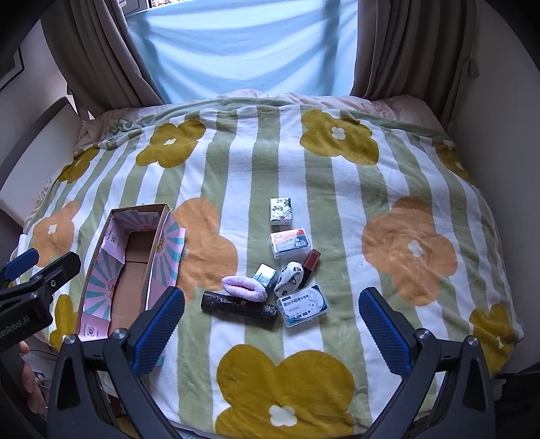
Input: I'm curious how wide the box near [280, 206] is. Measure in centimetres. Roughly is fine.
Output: Probably around 5 centimetres.
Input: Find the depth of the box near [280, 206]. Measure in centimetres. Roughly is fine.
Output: Depth: 47 centimetres.
